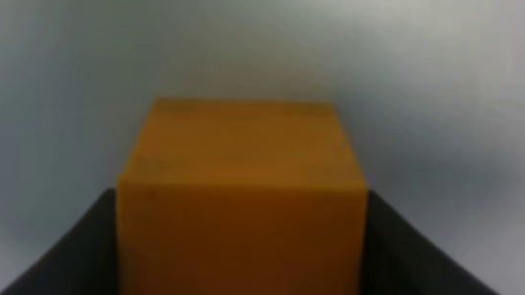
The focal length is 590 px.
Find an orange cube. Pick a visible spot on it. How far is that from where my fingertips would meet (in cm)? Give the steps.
Where the fingertips would meet: pixel (242, 212), depth ≈ 12.4 cm
Orange cube: pixel (244, 195), depth ≈ 9.3 cm
Ahead = object depth - fingertip depth = 9.3 - 12.4 = -3.1 cm
Right of the fingertips ≈ -0.1 cm
Down from the fingertips ≈ -1.0 cm
Straight-line distance = √(ahead² + right² + down²) = √((-3.1)² + (-0.1)² + (-1.0)²) = 3.3 cm
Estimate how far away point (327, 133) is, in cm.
11.2
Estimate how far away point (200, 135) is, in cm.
10.9
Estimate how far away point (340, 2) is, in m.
0.121
